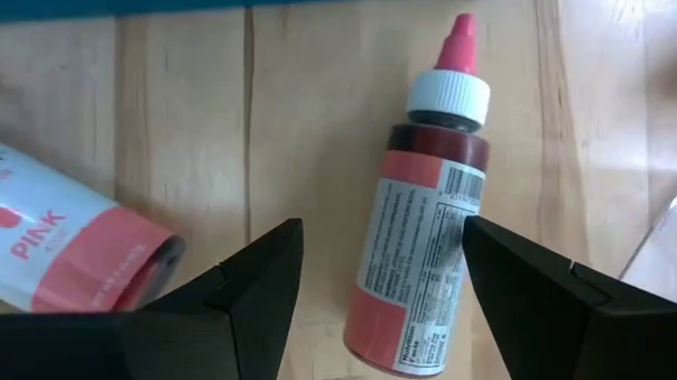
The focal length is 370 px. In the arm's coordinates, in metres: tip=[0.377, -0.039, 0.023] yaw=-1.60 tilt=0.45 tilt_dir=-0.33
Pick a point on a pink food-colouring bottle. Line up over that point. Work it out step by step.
Pink food-colouring bottle: at (420, 274)
Where the gripper would land: (392, 238)
Error right in the image ~ 0.008 m
Error up in the image ~ -0.010 m
Image right, in the arm's axes = (cos(yaw), sin(yaw)) = (cos(-1.60), sin(-1.60)) = (-0.029, -1.000)
Image up, in the arm's axes = (-sin(yaw), cos(yaw)) = (1.000, -0.029)
Move = error right * image right + error up * image up = 0.008 * (-0.029, -1.000) + (-0.010) * (1.000, -0.029) = (-0.010, -0.008) m
Target = tip + move = (0.377, -0.039) + (-0.010, -0.008) = (0.367, -0.047) m
Length of the move = sqrt((-0.010)**2 + (-0.008)**2) = 0.013 m
Lined up before moving (within 0.02 m)? 0.013 < 0.02, so yes
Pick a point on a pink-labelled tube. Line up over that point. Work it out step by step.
Pink-labelled tube: at (67, 256)
Where the gripper would land: (392, 238)
Error right in the image ~ -0.085 m
Error up in the image ~ -0.002 m
Image right, in the arm's axes = (cos(yaw), sin(yaw)) = (cos(-1.60), sin(-1.60)) = (-0.029, -1.000)
Image up, in the arm's axes = (-sin(yaw), cos(yaw)) = (1.000, -0.029)
Move = error right * image right + error up * image up = -0.085 * (-0.029, -1.000) + (-0.002) * (1.000, -0.029) = (0.000, 0.085) m
Target = tip + move = (0.377, -0.039) + (0.000, 0.085) = (0.377, 0.046) m
Length of the move = sqrt(0.000**2 + 0.085**2) = 0.085 m
Lined up before moving (within 0.02 m)? 0.085 >= 0.02, so no
